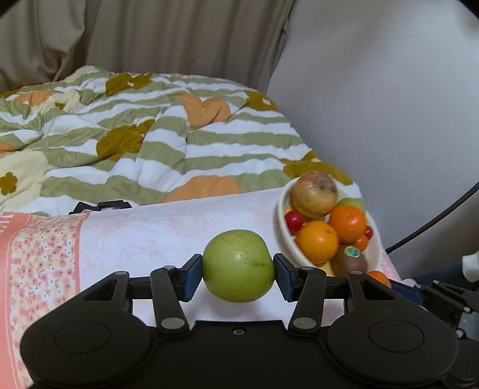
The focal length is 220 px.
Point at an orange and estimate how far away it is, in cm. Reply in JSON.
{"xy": [316, 239], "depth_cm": 26.9}
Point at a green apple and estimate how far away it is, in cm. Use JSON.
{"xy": [238, 269], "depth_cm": 13.3}
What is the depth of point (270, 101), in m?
1.060
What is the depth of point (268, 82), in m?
1.217
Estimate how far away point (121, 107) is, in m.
0.676
